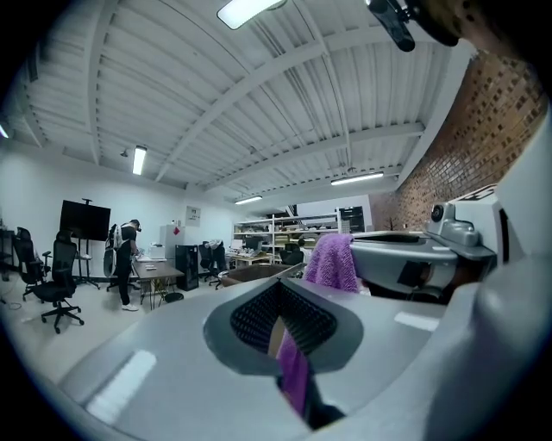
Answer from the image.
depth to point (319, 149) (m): 2.51
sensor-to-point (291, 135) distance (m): 2.35
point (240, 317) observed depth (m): 0.06
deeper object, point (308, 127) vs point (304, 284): point (308, 127)
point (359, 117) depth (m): 1.85
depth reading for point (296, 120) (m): 2.02
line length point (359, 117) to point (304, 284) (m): 2.91
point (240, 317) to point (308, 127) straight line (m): 2.72
